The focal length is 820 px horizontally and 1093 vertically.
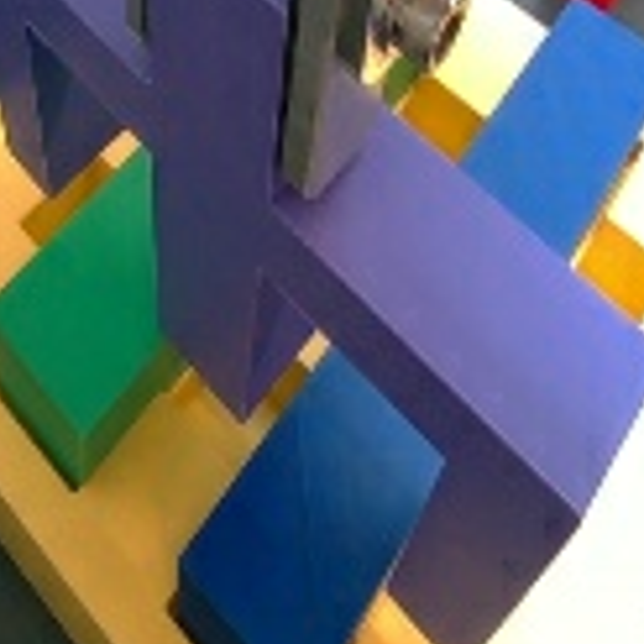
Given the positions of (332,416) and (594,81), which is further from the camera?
(594,81)

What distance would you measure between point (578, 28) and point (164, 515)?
17.8cm

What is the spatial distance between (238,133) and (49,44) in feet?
0.201

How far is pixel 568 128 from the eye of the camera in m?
0.260

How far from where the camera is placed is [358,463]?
0.668 ft

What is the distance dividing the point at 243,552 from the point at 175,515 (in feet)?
0.118

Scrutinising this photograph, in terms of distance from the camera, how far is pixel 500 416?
0.136 metres

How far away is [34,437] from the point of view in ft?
0.736

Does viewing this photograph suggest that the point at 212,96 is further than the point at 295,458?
No

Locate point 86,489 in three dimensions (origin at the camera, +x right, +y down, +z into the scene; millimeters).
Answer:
(-63, 34, 217)

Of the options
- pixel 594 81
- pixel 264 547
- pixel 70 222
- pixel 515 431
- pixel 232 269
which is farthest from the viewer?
pixel 594 81

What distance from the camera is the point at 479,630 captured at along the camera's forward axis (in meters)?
0.174

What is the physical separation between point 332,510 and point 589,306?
0.244 ft

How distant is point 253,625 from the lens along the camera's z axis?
18.3 centimetres

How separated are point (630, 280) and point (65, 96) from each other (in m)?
0.194

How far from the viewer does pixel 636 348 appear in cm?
14.6

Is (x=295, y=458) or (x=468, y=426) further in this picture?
(x=295, y=458)

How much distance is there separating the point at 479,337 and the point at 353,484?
68 millimetres

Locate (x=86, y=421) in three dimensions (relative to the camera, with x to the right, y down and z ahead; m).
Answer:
(-0.057, 0.018, 0.195)

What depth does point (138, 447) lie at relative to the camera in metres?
0.225

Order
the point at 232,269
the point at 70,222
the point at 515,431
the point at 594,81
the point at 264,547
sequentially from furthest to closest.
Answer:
the point at 594,81
the point at 70,222
the point at 264,547
the point at 232,269
the point at 515,431

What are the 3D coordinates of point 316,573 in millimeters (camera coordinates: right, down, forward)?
(-2, 42, 191)

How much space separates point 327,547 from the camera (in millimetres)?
193
